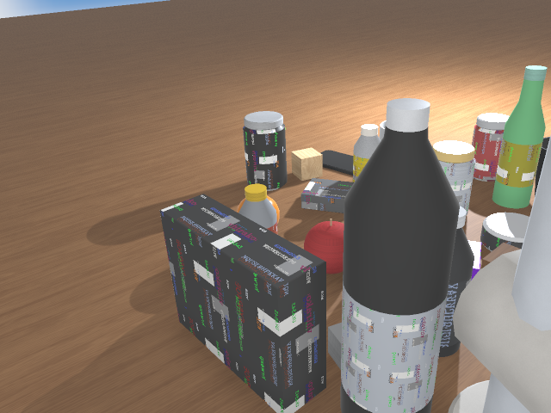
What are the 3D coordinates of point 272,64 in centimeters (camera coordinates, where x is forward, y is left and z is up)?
(199.2, 1.2, 57.4)

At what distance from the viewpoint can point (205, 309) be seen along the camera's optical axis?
0.548m

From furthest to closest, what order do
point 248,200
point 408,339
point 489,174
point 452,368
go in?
point 489,174 > point 248,200 > point 452,368 > point 408,339

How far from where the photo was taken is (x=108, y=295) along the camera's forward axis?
683 millimetres

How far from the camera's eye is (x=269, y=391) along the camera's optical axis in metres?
0.494

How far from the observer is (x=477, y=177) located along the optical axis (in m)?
0.945

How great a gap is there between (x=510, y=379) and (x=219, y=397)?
0.954 ft

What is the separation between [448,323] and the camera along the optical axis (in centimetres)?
53.1

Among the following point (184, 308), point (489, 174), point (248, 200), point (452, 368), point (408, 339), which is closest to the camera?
point (408, 339)

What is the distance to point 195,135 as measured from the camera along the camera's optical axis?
4.139 feet

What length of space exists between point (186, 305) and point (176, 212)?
0.120 m

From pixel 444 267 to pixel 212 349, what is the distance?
12.01 inches

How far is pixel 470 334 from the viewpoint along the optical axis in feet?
1.270

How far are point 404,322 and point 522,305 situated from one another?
0.086m

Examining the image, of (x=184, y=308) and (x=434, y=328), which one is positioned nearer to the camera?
(x=434, y=328)

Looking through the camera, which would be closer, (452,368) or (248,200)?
(452,368)

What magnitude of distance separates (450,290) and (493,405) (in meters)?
0.133

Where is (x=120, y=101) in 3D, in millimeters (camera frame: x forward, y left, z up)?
(1586, 495, 335)

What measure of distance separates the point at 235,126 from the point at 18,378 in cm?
87.3

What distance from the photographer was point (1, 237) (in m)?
0.840

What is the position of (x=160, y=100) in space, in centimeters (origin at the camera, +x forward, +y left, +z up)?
(158.1, 36.7, 34.0)

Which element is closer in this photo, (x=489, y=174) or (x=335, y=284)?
(x=335, y=284)

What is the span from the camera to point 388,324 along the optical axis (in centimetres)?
39.4
